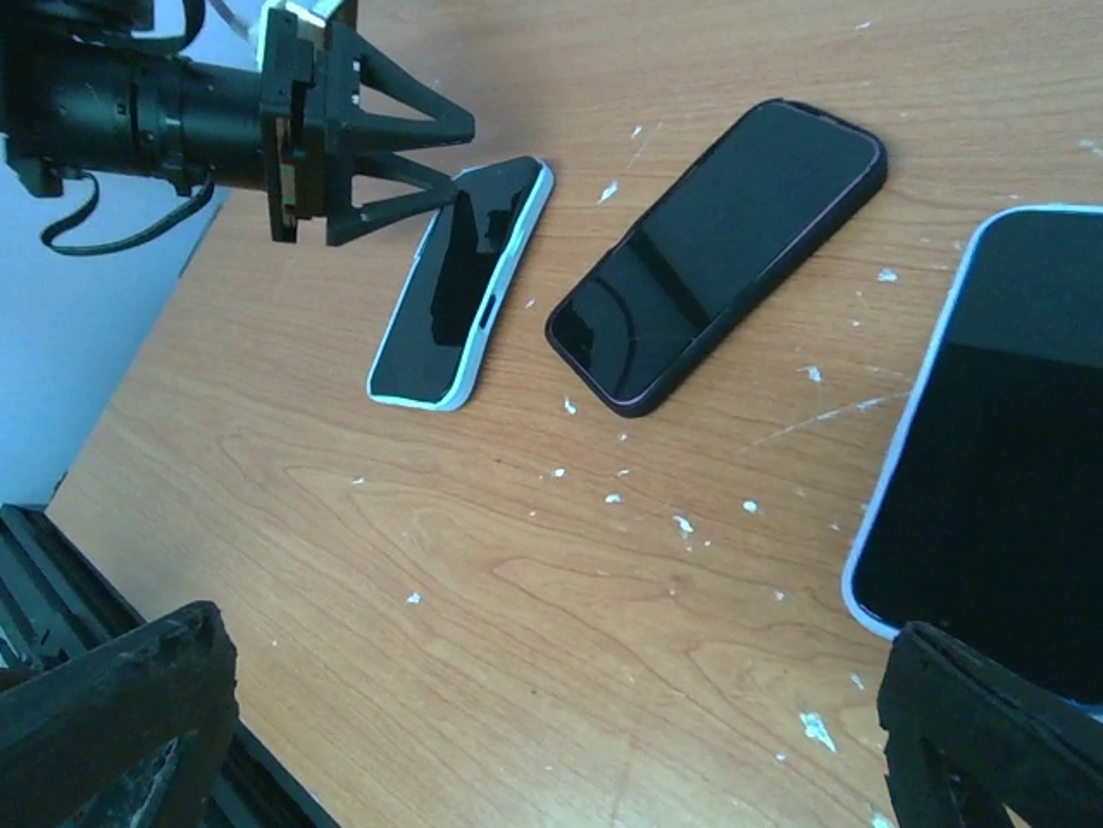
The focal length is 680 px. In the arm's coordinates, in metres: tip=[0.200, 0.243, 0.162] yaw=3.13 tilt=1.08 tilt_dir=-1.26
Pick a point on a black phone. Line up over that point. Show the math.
Black phone: pixel (978, 539)
Going straight down, the gripper lands at: (811, 718)
Gap right in the picture ≈ 0.058 m
Gap up in the picture ≈ 0.044 m
Picture right, in the arm's axes = (cos(yaw), sin(yaw)) = (cos(3.13), sin(3.13)) = (-1.000, 0.012)
Picture up, in the arm's axes = (-sin(yaw), cos(yaw)) = (-0.012, -1.000)
Move = gap right × picture right + gap up × picture up = 0.058 × (-1.000, 0.012) + 0.044 × (-0.012, -1.000) = (-0.059, -0.043) m
Target = tip + move = (0.200, 0.243) + (-0.059, -0.043) = (0.141, 0.200) m
Length of the move = √((-0.059)² + (-0.043)²) = 0.073 m
Lined up to begin with (within 0.02 m)? 0.073 ≥ 0.02, so no
